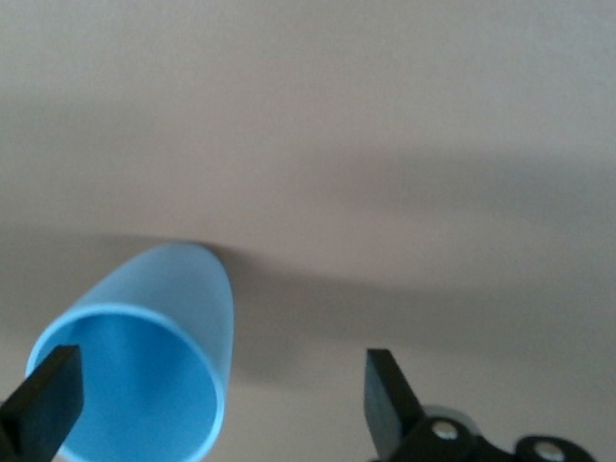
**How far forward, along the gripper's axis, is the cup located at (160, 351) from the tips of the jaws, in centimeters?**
9.5 centimeters.

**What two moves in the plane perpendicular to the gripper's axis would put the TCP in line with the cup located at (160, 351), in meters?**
0.042 meters left; 0.043 meters down.

